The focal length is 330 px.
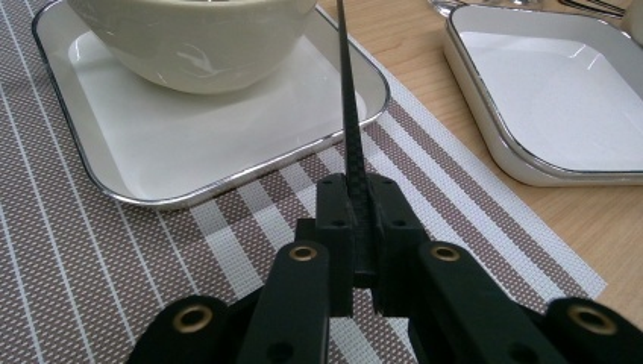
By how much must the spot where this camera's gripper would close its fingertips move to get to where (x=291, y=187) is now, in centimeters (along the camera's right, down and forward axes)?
(-2.4, -0.6, 4.7)

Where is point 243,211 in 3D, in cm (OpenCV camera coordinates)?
(-3.6, 1.3, 15.0)

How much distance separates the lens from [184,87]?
0.516 feet

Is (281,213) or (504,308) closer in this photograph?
(504,308)

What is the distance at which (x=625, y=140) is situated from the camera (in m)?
0.211

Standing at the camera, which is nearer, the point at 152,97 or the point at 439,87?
the point at 152,97

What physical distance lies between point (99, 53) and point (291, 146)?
0.406ft

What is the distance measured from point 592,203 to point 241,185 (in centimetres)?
19.3

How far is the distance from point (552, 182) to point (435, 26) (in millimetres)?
156

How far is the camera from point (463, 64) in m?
0.208

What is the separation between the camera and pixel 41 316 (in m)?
0.116

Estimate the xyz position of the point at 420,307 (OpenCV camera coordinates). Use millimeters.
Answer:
(22, 27, 73)

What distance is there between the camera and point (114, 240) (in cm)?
13.5

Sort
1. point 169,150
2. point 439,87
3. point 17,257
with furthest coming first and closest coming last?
point 439,87
point 169,150
point 17,257

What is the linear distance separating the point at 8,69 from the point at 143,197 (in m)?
0.112

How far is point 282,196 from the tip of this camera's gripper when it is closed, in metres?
0.052

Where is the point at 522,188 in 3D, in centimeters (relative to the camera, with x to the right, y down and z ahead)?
(11.2, 0.3, 18.3)

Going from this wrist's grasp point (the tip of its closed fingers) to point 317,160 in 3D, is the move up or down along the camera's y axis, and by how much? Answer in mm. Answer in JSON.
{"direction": "up", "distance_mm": 20}

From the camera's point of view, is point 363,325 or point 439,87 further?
point 439,87

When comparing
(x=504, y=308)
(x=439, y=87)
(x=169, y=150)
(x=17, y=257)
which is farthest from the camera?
(x=439, y=87)

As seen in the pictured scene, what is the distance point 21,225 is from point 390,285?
148 millimetres

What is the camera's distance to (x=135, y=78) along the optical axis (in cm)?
17.9

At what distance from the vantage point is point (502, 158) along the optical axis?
18.0 cm

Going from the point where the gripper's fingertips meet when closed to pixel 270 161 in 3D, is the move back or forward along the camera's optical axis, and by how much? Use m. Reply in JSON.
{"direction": "forward", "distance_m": 0.033}

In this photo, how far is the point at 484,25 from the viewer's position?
0.815ft

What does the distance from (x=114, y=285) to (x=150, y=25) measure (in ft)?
0.324

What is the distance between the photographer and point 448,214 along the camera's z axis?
16.6 cm
